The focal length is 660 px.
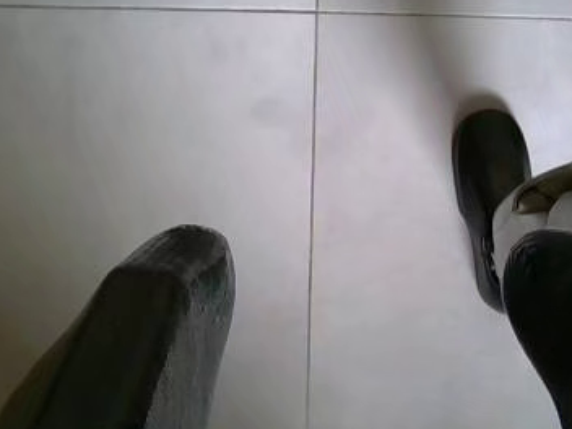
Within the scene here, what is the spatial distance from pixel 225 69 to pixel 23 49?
0.642 ft

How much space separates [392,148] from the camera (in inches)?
24.49

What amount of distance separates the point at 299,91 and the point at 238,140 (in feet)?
0.25

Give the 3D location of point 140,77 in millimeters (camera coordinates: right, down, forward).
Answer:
(-138, -131, 634)

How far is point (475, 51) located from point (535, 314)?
1.793 ft

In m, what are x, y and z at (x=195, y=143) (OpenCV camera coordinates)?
(-0.087, -0.069, 0.641)

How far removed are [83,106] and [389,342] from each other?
38.1 cm

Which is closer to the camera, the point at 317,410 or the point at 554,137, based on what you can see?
the point at 554,137

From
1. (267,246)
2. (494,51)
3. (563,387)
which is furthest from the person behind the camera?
(267,246)

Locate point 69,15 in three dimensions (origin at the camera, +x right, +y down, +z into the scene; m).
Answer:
(-0.204, -0.188, 0.630)

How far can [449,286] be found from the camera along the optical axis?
0.64 meters

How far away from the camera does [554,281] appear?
0.278 feet

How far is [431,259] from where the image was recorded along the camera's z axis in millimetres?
640

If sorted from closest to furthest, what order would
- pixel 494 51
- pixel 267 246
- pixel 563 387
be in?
pixel 563 387 < pixel 494 51 < pixel 267 246

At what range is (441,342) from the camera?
2.158 feet

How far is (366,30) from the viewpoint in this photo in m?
0.60

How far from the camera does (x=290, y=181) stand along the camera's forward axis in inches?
25.16

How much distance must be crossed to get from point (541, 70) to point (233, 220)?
1.069ft

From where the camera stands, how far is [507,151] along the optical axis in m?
0.58

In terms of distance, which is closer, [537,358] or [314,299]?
[537,358]

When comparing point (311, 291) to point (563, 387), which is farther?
point (311, 291)

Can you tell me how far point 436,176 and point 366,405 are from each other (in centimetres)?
25.1

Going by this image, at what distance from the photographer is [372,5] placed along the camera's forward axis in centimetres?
59.6
